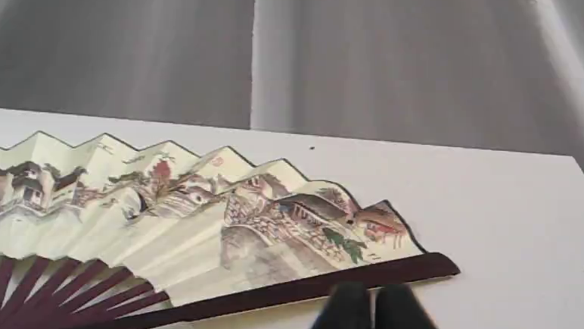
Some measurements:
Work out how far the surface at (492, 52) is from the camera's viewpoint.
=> 136.4 centimeters
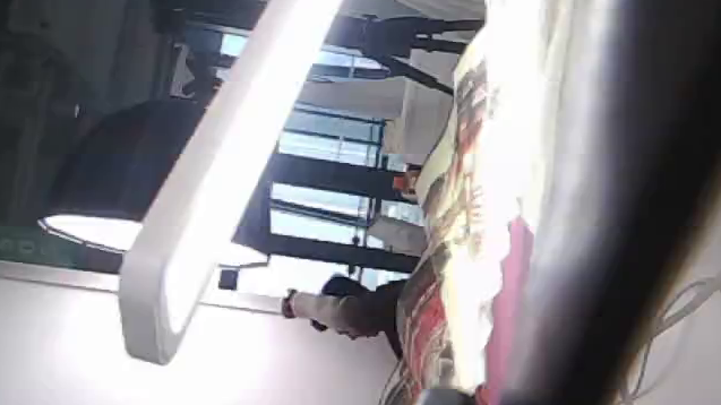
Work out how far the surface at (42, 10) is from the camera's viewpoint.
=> 543.7 centimeters
